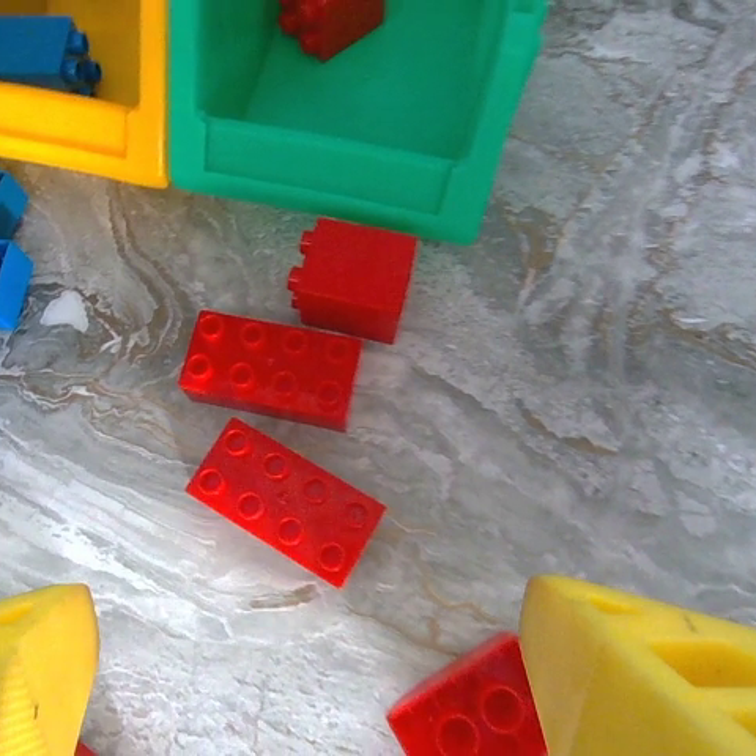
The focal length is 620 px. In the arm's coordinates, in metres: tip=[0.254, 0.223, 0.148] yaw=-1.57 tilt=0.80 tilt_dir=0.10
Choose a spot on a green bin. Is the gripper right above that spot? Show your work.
Green bin: pixel (348, 174)
Where the gripper would land: (348, 609)
Offset right in the picture ≈ 0.008 m
Offset up in the picture ≈ 0.150 m
Picture right, in the arm's axes = (cos(yaw), sin(yaw)) = (cos(-1.57), sin(-1.57)) = (0.001, -1.000)
Picture up, in the arm's axes = (-sin(yaw), cos(yaw)) = (1.000, 0.001)
Move = offset right × picture right + offset up × picture up = 0.008 × (0.001, -1.000) + 0.150 × (1.000, 0.001) = (0.150, -0.008) m
New position = tip + move = (0.254, 0.223) + (0.150, -0.008) = (0.404, 0.215) m
Length of the move = √(0.150² + (-0.008)²) = 0.150 m
Lined up (within 0.02 m)? 0.150 ≥ 0.02, so no
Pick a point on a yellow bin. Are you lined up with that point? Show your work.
Yellow bin: pixel (33, 134)
Where the gripper would land: (348, 609)
Offset right in the picture ≈ -0.117 m
Offset up in the picture ≈ 0.181 m
Picture right, in the arm's axes = (cos(yaw), sin(yaw)) = (cos(-1.57), sin(-1.57)) = (0.001, -1.000)
Picture up, in the arm's axes = (-sin(yaw), cos(yaw)) = (1.000, 0.001)
Move = offset right × picture right + offset up × picture up = -0.117 × (0.001, -1.000) + 0.181 × (1.000, 0.001) = (0.181, 0.117) m
New position = tip + move = (0.254, 0.223) + (0.181, 0.117) = (0.435, 0.340) m
Length of the move = √(0.181² + 0.117²) = 0.216 m
Lined up (within 0.02 m)? 0.216 ≥ 0.02, so no
